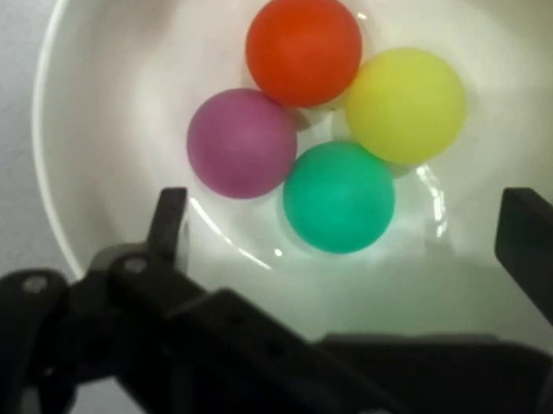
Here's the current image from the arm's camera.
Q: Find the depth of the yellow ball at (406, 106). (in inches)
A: 7.2 in
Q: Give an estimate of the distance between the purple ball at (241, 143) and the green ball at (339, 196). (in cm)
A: 3.6 cm
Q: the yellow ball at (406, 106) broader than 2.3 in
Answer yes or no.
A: no
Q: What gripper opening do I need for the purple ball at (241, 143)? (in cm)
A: 3.8 cm
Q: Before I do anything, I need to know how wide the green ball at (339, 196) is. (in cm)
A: 3.7 cm
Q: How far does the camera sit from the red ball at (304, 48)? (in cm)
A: 18.4 cm
